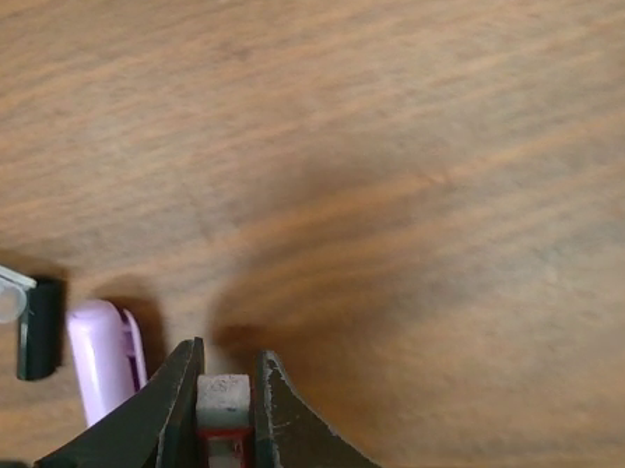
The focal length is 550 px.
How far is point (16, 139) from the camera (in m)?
0.16
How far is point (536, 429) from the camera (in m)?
0.15
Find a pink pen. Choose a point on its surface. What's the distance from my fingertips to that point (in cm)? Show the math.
Where the fingertips would meet: at (230, 361), depth ≈ 14.8 cm
Pink pen: at (104, 333), depth ≈ 14.6 cm
Ahead = object depth - fingertip depth = 14.6 - 14.8 = -0.2 cm
Right of the fingertips ≈ -3.4 cm
Down from the fingertips ≈ -0.8 cm
Distance = √(ahead² + right² + down²) = √((-0.2)² + (-3.4)² + (-0.8)²) = 3.5 cm
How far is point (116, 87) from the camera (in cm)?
15.1
